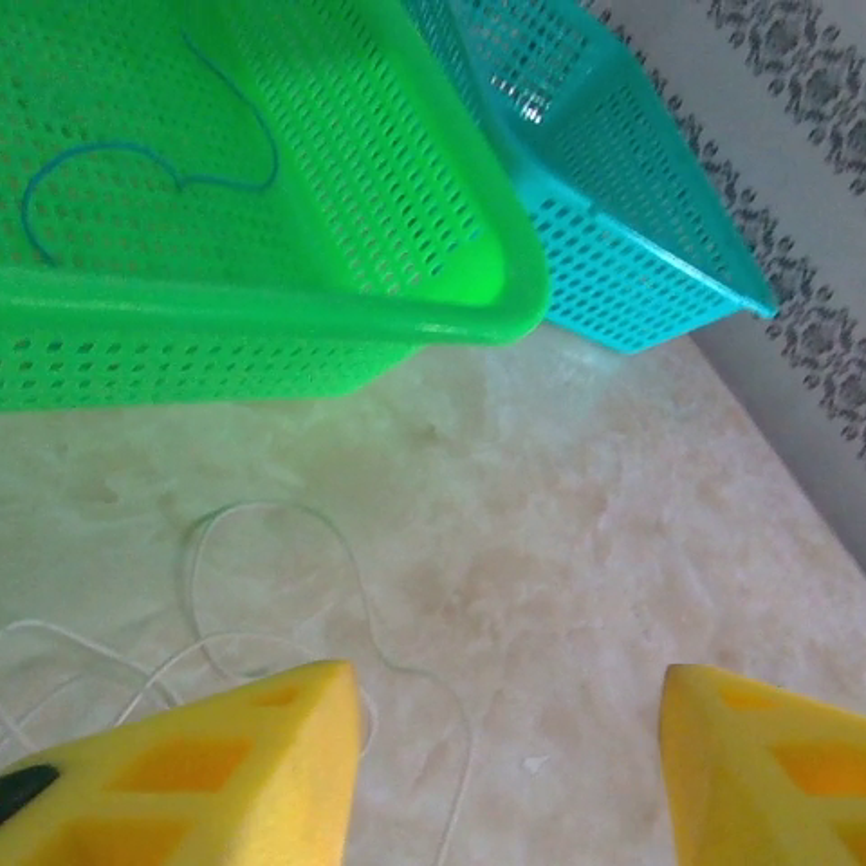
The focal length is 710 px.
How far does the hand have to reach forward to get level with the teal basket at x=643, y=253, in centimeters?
33.8 cm.
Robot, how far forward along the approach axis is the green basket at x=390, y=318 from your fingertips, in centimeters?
13.5 cm.
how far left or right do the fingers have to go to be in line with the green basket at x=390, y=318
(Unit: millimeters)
35 mm to the left.
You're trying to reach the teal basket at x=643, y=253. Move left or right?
Right.
